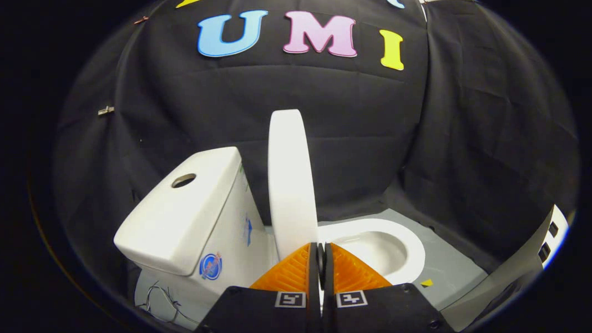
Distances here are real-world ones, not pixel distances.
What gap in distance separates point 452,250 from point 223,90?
151.8 cm

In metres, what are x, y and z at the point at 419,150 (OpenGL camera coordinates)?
(0.770, 0.121, -0.954)

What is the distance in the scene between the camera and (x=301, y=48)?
0.636 metres

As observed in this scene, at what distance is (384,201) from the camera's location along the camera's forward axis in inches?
44.44

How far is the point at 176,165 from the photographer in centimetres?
77.0

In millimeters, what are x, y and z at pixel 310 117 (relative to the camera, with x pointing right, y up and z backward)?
(63, 249, -784)

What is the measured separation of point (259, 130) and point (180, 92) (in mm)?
438

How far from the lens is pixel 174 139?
28.07 inches

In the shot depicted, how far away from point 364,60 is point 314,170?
687 mm

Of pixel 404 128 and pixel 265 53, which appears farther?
pixel 404 128

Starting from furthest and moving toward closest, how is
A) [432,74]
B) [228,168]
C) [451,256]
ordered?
[432,74] → [451,256] → [228,168]

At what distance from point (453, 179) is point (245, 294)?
1170 millimetres

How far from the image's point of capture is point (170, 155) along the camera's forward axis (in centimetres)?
74.1

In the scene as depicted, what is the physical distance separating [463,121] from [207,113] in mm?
1286

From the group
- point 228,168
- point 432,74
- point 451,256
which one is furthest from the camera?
point 432,74

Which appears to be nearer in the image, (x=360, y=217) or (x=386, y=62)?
(x=386, y=62)

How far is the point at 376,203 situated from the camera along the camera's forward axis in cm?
112.2

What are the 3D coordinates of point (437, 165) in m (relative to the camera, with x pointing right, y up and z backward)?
(0.848, 0.015, -0.858)

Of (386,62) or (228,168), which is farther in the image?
(386,62)

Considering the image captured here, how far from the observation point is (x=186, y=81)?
604 millimetres

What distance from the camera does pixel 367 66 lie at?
711mm

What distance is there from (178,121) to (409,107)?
1203mm

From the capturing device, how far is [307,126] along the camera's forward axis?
0.800 meters
